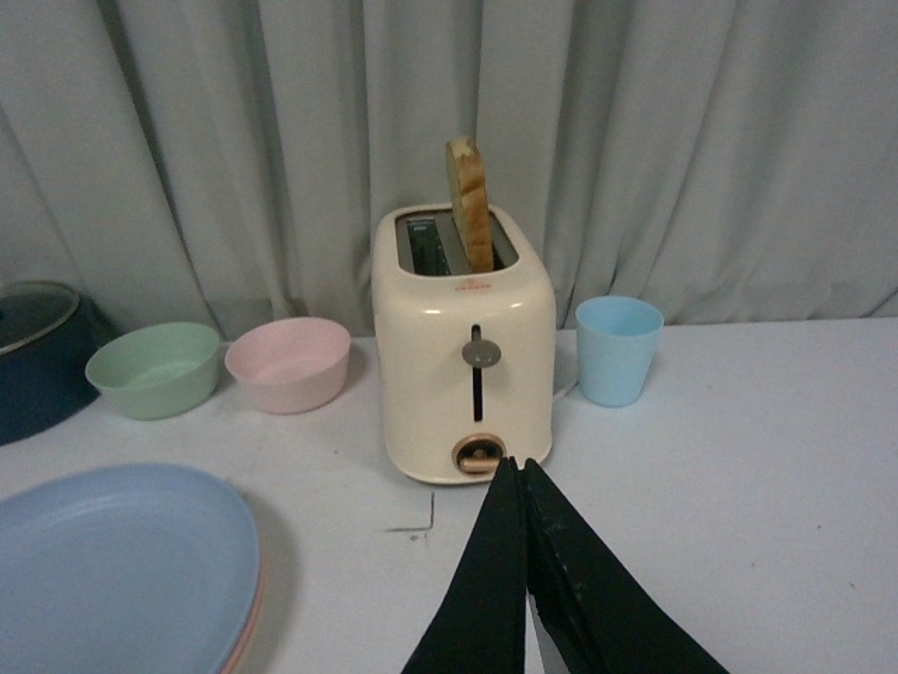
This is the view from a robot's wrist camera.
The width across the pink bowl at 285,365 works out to 115 mm.
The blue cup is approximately 65 mm in width.
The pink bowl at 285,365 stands 43 mm high.
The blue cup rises 85 mm from the table.
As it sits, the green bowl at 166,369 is 45 mm tall.
